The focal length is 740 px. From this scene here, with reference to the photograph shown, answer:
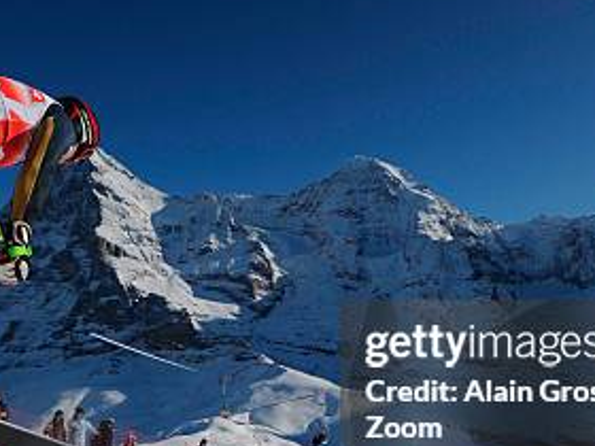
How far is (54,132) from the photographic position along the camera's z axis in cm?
348

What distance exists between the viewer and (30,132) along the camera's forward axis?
11.3 feet

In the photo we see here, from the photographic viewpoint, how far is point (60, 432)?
582 inches

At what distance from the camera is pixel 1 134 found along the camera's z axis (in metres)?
3.30

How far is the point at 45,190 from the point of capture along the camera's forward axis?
346 centimetres

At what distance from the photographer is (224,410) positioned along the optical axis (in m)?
78.7

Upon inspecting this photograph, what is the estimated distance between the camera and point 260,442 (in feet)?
128
